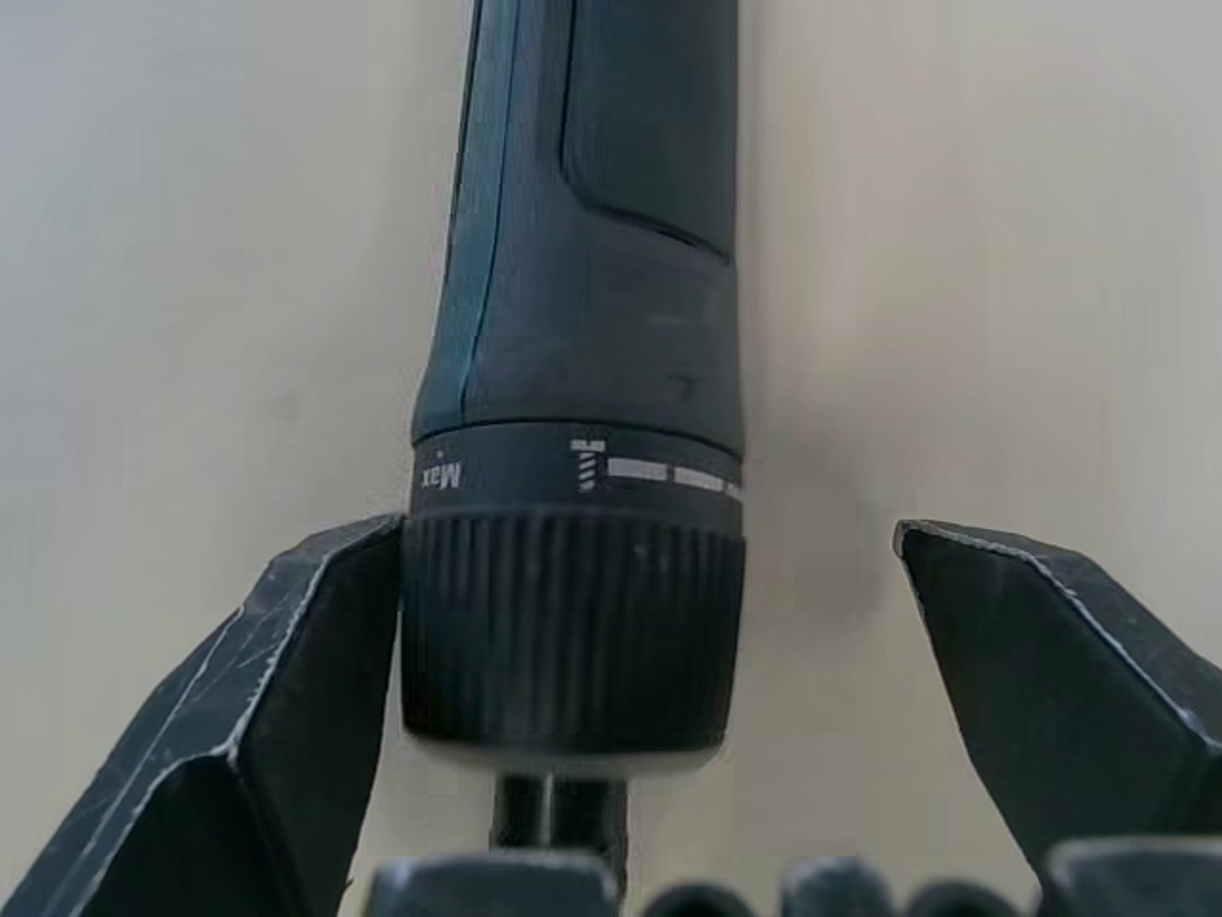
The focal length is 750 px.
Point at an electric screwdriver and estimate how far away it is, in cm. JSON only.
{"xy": [575, 545], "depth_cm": 7.6}
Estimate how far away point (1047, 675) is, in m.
0.072
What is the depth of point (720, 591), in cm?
8.2
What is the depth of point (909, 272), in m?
0.113
